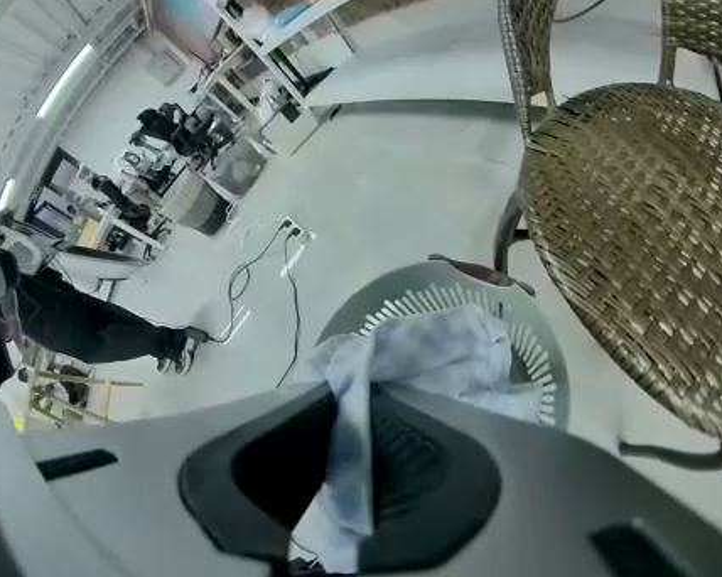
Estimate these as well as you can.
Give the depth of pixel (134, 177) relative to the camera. ~2.796 m
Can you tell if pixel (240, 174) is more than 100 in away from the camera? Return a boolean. false
